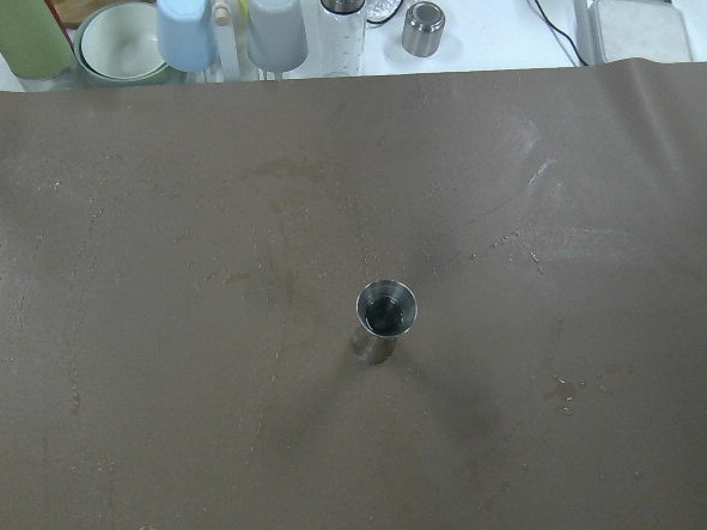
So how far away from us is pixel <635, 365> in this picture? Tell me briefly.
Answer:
The depth is 0.545 m.
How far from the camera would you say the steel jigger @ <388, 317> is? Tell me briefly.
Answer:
Approximately 0.465 m.
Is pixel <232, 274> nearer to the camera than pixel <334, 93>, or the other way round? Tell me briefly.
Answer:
Pixel <232, 274> is closest.
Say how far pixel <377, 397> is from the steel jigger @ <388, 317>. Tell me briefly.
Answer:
Close to 0.095 m.
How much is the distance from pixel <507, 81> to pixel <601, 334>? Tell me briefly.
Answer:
Just about 0.322 m.
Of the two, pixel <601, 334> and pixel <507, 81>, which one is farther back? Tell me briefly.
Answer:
Pixel <507, 81>, it's more distant.
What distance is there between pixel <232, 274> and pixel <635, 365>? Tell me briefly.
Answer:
I'd say 0.410 m.
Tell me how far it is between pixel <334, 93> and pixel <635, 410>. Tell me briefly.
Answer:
Close to 0.464 m.
